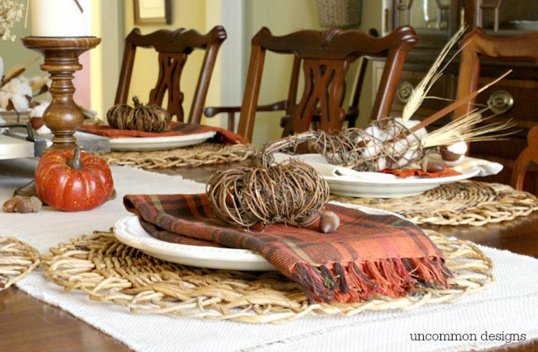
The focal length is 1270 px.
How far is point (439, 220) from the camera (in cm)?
138.1
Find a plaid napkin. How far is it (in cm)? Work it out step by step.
Position in the image: (309, 250)
Edges: (126, 207), (449, 274)
Size in pixels = √((449 − 126)² + (274 − 207)²) = 330 px
Physical size ≈ 28.0 cm
Distance = focal length × physical size / size in pixels = 1270 × 28.0 / 330 = 107.8 cm
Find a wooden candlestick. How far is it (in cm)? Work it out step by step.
Position in the image: (60, 90)
Edges: (33, 195), (66, 38)
Size in pixels = √((66 − 33)² + (195 − 38)²) = 160 px
Physical size ≈ 19.9 cm
Distance = focal length × physical size / size in pixels = 1270 × 19.9 / 160 = 158.0 cm
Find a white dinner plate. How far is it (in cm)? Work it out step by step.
Position in the image: (198, 253)
Edges: (120, 241), (400, 217)
Size in pixels = √((400 − 120)² + (241 − 217)²) = 281 px
Physical size ≈ 24.1 cm
Distance = focal length × physical size / size in pixels = 1270 × 24.1 / 281 = 108.9 cm
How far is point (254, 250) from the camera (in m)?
1.07
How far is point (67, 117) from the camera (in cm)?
157.1
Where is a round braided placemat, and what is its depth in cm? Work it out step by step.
Position in the image: (231, 288)
Edges: (46, 274), (490, 285)
Size in pixels = √((490 − 46)² + (285 − 274)²) = 444 px
Physical size ≈ 37.8 cm
Distance = focal length × physical size / size in pixels = 1270 × 37.8 / 444 = 108.1 cm
